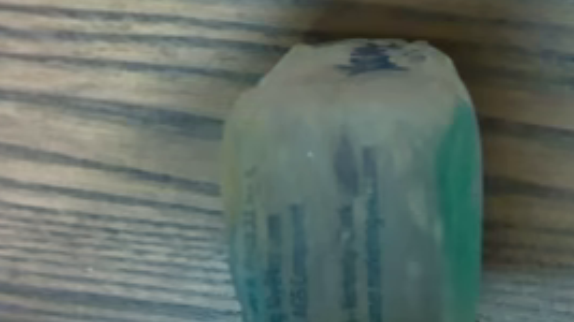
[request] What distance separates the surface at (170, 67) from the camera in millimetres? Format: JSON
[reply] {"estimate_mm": 120}
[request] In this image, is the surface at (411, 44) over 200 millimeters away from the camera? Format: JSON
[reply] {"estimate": false}
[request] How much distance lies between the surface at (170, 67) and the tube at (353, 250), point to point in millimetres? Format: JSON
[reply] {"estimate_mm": 62}
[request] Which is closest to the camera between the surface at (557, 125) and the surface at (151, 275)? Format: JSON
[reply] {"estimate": "surface at (557, 125)"}
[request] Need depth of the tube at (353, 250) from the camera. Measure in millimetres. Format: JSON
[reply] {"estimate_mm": 68}
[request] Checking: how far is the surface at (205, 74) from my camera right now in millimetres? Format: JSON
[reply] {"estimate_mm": 118}
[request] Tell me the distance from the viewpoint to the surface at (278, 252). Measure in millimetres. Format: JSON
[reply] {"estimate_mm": 70}
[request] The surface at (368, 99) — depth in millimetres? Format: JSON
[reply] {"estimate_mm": 68}
